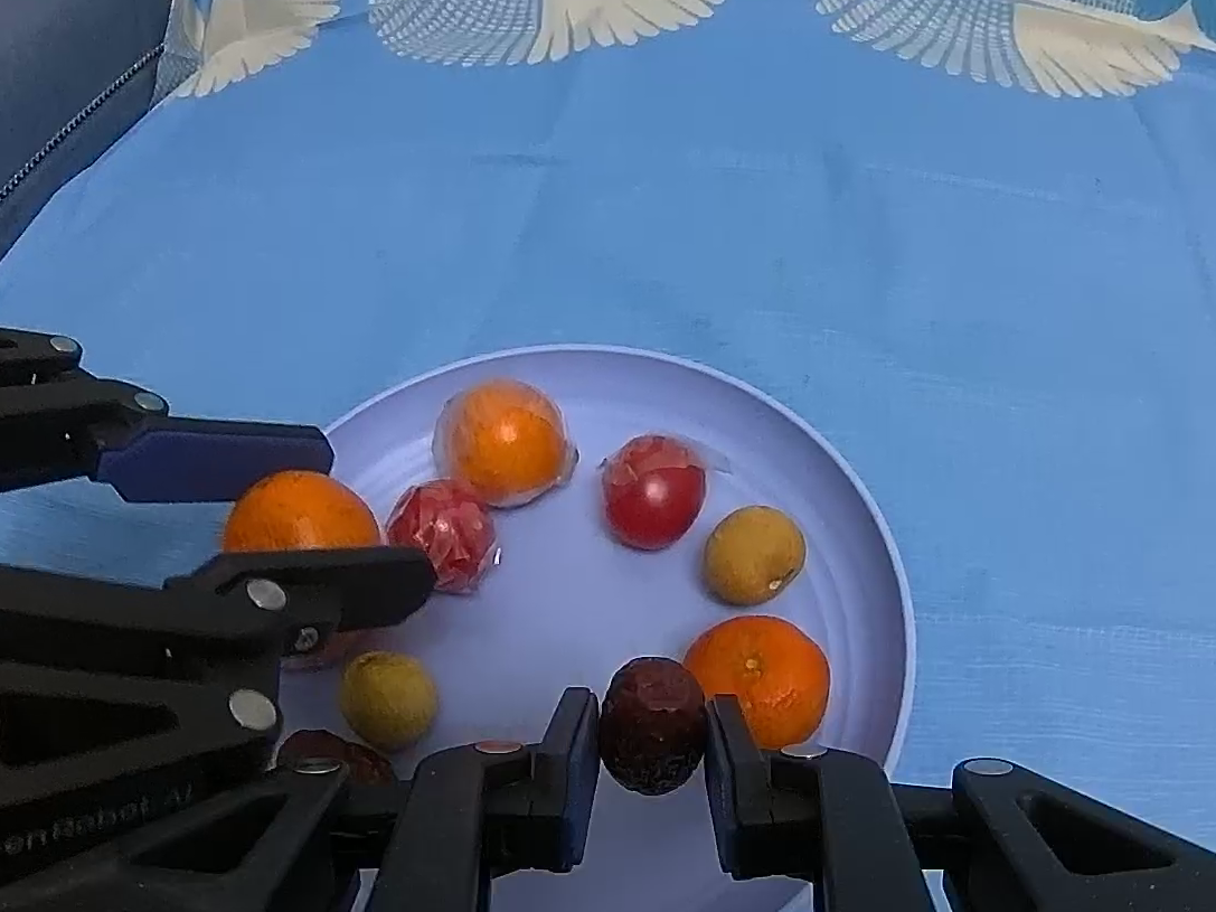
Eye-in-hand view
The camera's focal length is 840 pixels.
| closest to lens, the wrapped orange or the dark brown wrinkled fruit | the dark brown wrinkled fruit |
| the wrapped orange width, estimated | 41 mm |
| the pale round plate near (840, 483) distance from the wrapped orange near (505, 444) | 95 mm |
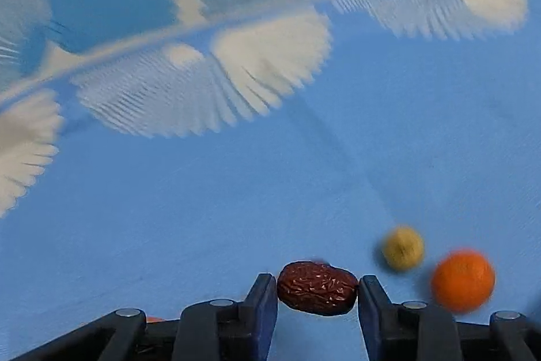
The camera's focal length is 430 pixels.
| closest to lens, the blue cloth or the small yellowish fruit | the small yellowish fruit |
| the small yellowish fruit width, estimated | 27 mm |
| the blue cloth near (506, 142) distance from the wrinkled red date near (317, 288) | 237 mm |
